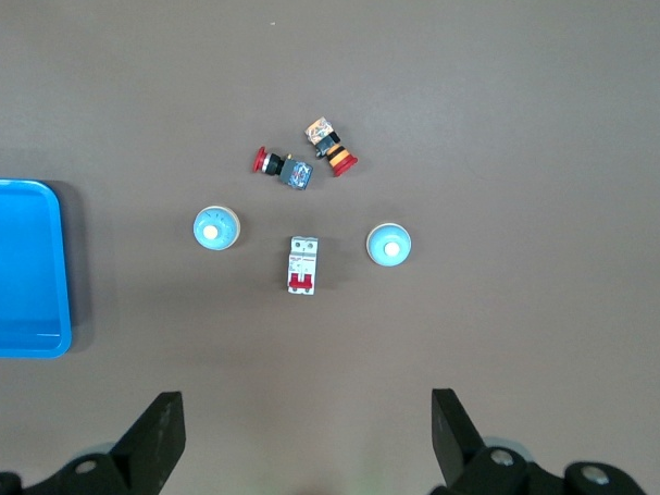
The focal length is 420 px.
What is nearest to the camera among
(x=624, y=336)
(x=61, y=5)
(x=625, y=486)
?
(x=625, y=486)

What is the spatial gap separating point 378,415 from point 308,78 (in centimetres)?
52.4

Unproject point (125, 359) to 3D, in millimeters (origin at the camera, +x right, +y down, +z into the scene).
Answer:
(-320, 176, 660)

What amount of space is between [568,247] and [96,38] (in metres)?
0.730

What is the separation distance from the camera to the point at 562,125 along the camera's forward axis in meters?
0.584

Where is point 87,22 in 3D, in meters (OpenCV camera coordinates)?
(-0.325, -0.302, 0.560)

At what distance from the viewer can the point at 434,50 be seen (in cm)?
56.5

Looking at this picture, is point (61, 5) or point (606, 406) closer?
point (61, 5)

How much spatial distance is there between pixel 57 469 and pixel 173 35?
0.712m

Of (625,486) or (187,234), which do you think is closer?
(625,486)

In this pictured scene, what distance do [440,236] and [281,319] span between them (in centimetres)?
27.1

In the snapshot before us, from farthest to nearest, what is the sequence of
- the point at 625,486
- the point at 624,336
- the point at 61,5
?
1. the point at 624,336
2. the point at 61,5
3. the point at 625,486

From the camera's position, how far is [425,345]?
653 mm

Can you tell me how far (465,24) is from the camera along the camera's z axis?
1.830ft

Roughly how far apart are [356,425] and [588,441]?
0.386 metres

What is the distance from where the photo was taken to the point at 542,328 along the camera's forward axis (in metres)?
0.646

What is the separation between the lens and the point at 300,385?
669 millimetres

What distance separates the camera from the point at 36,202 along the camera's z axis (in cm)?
60.6

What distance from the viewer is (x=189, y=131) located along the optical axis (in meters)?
0.588

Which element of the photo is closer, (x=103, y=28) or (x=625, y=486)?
(x=625, y=486)

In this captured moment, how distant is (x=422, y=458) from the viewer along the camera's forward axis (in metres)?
0.694

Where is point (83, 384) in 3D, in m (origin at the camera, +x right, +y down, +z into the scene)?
(-0.392, 0.218, 0.670)

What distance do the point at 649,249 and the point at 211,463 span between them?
76.9 cm
